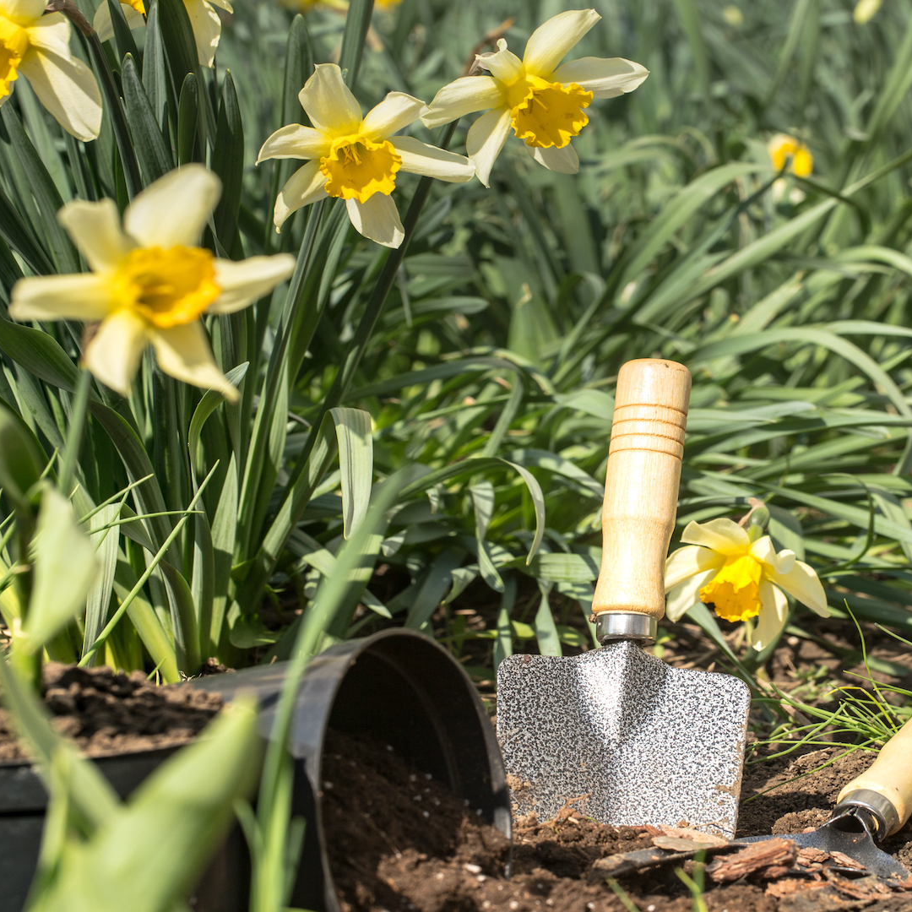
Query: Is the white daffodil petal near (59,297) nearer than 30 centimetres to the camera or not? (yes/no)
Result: No
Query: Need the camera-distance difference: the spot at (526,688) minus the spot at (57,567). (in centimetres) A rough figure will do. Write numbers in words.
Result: Twenty-three centimetres
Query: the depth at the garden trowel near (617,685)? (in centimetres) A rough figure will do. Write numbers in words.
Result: Fifty-seven centimetres
